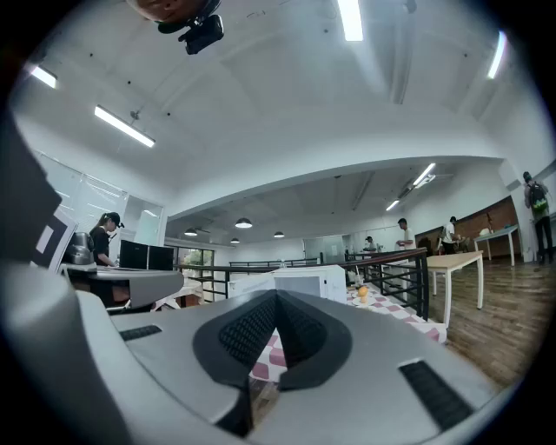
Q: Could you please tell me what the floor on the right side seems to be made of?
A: The floor on the right seems to be made of wood or wood-look planks.
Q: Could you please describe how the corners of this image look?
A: The corners are dark because of the circular fisheye view.
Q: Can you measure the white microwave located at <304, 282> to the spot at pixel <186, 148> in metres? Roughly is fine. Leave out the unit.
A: 2.8
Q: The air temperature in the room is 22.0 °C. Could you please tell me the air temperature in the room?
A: The air temperature in the room is 22.0 °C.
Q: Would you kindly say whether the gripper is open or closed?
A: It looks partly open.
